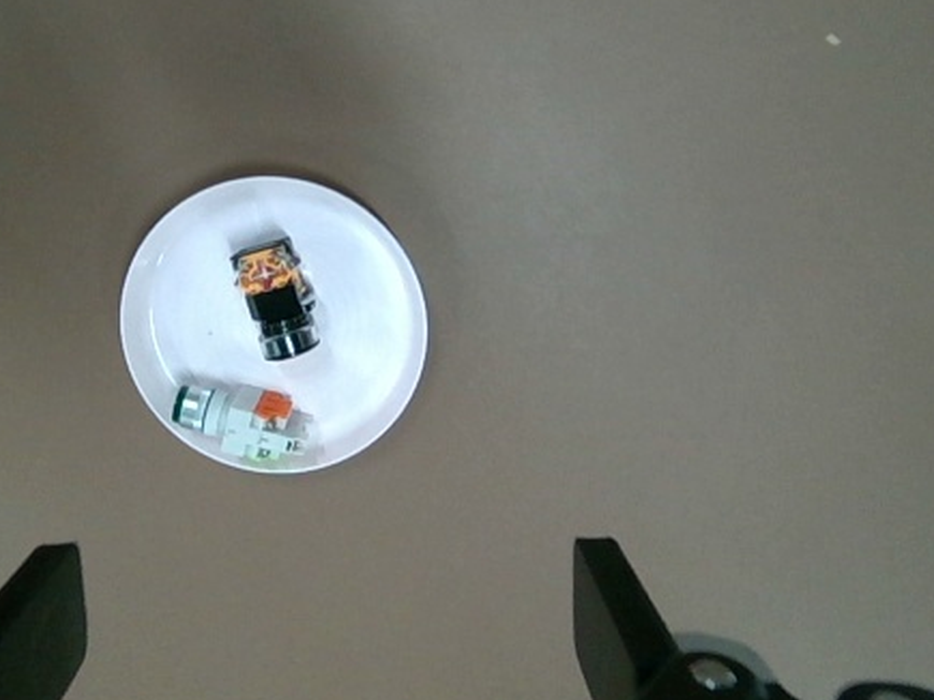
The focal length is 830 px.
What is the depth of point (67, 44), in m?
0.483
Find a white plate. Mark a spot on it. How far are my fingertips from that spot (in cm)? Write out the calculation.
Where the fingertips would meet: pixel (328, 555), depth ≈ 16.4 cm
White plate: pixel (190, 333), depth ≈ 51.3 cm
Ahead = object depth − fingertip depth = 51.3 − 16.4 = 34.9 cm
Right of the fingertips ≈ -10.8 cm
Down from the fingertips ≈ -0.9 cm
Distance = √(ahead² + right² + down²) = √(34.9² + (-10.8)² + (-0.9)²) = 36.5 cm
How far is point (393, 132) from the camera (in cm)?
48.7
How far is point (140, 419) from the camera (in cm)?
53.0
